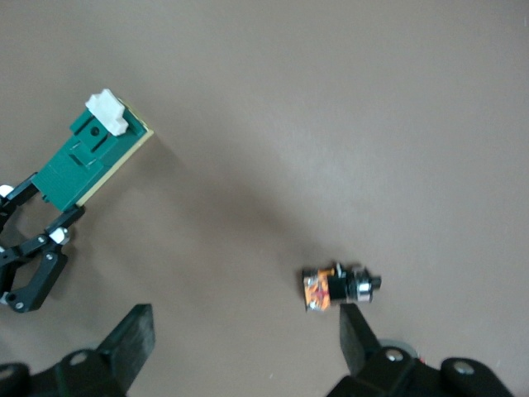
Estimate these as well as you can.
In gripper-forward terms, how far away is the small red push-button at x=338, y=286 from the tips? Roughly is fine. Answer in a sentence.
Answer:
The fingertips would draw even with the small red push-button at x=338, y=286 after a forward move of 0.14 m.
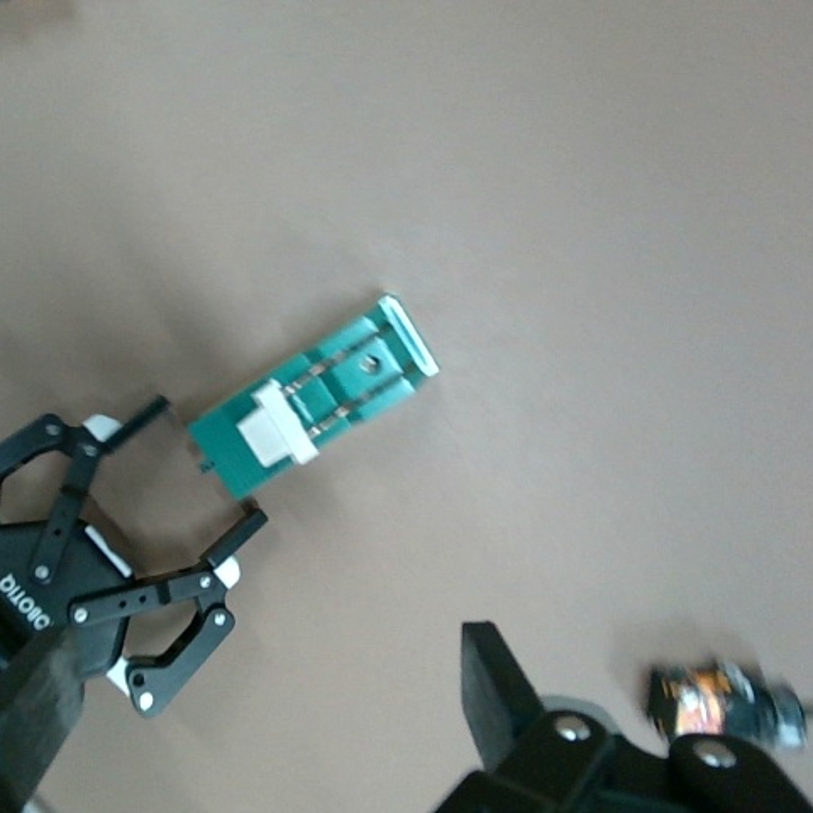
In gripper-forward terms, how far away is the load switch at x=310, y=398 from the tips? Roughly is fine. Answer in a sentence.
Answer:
The fingertips would draw even with the load switch at x=310, y=398 after a forward move of 0.15 m.
